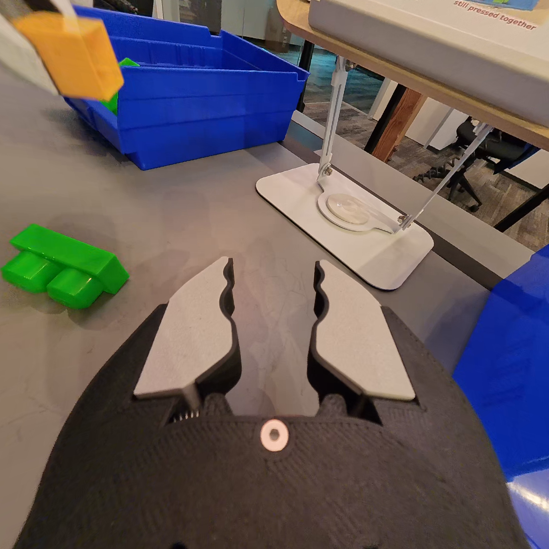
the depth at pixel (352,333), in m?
0.080 m
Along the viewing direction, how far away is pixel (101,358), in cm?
15.1 cm
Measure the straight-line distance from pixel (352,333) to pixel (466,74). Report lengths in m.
0.198 m
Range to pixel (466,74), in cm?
15.4 cm
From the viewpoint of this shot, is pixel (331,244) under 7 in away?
nope
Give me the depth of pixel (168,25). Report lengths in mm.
359 mm
